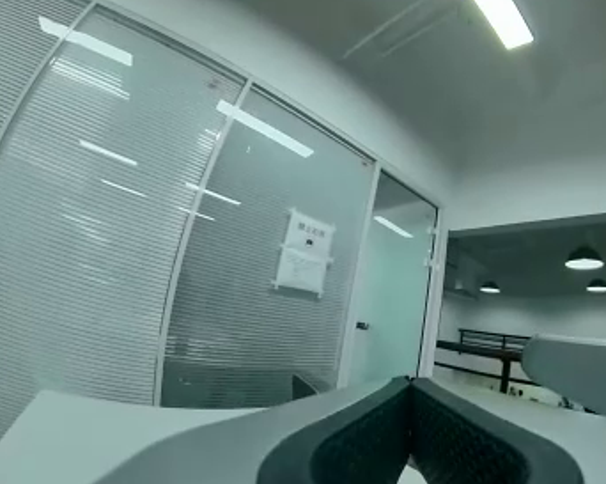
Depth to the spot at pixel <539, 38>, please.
153.8 centimetres

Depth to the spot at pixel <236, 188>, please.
165.2 centimetres

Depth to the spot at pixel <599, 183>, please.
129.5 centimetres

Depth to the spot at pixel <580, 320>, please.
382.3 centimetres

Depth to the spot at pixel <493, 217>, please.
223.3 centimetres

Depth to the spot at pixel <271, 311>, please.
169.2 centimetres

